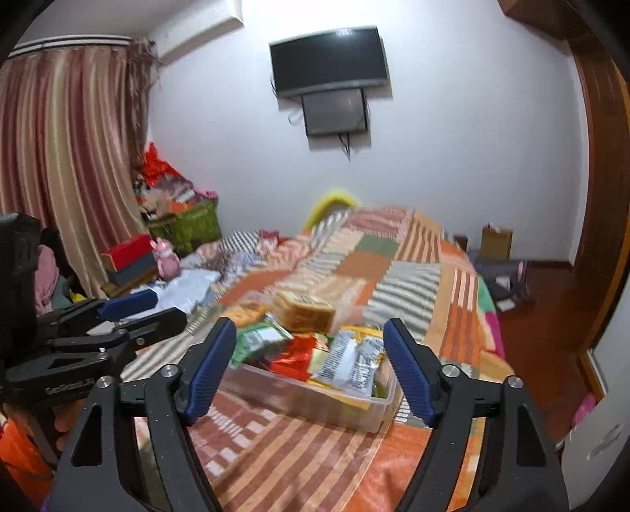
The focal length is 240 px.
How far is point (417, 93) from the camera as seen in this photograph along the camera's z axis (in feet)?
3.701

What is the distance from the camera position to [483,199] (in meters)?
1.299

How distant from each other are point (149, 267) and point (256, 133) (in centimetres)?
114.6

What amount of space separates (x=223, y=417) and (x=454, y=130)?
1.716 metres

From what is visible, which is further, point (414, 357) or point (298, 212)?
point (298, 212)

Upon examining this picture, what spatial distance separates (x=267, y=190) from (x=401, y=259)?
1379mm

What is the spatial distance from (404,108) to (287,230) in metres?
1.213

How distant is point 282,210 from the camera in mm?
1767

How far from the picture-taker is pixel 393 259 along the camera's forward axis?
0.566 m

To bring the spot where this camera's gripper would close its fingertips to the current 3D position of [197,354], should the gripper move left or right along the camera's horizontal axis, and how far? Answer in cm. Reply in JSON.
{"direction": "left", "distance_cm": 4.4}

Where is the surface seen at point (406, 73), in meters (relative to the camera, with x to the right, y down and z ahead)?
(0.609, -1.168, 1.083)

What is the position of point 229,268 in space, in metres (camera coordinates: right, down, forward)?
(-0.370, 0.029, 1.108)

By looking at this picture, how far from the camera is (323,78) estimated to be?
1.189m

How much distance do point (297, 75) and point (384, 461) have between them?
1743 mm

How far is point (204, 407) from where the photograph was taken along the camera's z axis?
69 millimetres

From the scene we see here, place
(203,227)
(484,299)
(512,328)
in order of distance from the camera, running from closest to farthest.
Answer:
(484,299)
(512,328)
(203,227)

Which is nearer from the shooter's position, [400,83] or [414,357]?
[414,357]

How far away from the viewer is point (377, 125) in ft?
4.307

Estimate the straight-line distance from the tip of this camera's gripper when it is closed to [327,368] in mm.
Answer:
120

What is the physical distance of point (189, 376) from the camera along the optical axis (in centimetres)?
7.1

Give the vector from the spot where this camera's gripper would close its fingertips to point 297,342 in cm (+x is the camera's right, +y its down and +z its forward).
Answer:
(-1.3, 5.7, 14.3)

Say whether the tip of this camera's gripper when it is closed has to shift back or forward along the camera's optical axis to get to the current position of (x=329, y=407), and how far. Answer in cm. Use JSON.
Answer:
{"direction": "forward", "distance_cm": 8.7}

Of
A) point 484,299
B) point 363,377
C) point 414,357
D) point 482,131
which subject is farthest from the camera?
point 482,131

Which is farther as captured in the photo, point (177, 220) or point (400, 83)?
point (177, 220)

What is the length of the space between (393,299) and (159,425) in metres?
0.425

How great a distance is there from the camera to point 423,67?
1022 mm

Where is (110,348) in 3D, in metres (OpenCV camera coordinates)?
(-0.106, 0.046, 0.091)
